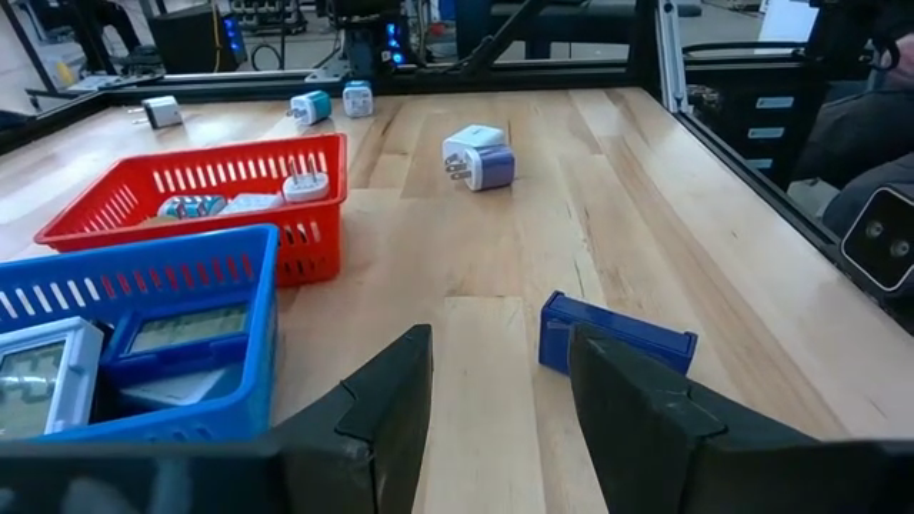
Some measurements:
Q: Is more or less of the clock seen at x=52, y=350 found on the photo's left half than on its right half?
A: More
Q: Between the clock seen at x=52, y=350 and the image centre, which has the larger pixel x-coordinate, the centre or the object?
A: The centre
